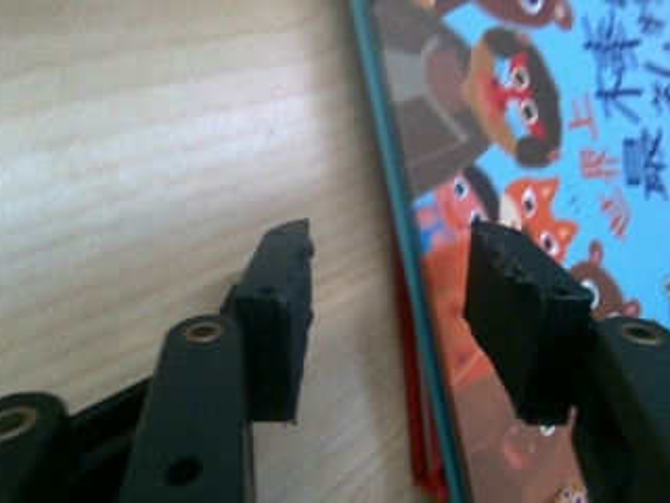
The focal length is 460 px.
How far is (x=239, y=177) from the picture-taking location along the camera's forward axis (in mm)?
115

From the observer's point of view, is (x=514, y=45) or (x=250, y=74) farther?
(x=514, y=45)

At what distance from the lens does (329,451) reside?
117 mm

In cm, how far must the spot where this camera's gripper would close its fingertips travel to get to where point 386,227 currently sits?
2.3

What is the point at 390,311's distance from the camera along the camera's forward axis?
0.130 metres

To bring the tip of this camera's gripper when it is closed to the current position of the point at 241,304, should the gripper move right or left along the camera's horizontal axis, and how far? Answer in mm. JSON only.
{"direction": "left", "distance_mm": 27}

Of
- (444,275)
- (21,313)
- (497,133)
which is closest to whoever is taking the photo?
(21,313)

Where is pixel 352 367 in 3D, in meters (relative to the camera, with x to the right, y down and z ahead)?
(0.005, 0.031, 0.123)

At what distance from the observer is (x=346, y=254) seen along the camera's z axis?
4.96 inches

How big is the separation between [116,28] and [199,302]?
6.7cm

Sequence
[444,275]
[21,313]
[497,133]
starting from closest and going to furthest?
[21,313]
[444,275]
[497,133]

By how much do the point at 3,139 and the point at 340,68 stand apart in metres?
0.085

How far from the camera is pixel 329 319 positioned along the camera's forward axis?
0.398 ft

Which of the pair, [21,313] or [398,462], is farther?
[398,462]

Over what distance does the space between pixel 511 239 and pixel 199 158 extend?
75 millimetres

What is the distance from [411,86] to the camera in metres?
0.130

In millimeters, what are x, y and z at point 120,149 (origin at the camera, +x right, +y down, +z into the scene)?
(-49, -23, 104)

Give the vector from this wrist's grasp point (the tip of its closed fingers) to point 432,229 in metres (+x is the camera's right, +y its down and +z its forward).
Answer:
(0.015, -0.008, 0.014)

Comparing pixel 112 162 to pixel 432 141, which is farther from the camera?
pixel 432 141

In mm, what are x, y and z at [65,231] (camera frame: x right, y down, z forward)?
(-57, -4, 97)

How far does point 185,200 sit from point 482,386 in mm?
89

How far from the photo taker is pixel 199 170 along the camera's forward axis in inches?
4.37

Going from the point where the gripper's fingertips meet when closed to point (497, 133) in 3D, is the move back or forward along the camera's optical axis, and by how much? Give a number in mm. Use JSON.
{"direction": "forward", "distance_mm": 29}

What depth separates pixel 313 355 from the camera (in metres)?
0.118

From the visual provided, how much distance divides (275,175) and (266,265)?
0.149 feet

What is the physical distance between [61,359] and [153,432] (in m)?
0.056

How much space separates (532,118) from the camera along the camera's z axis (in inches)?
6.08
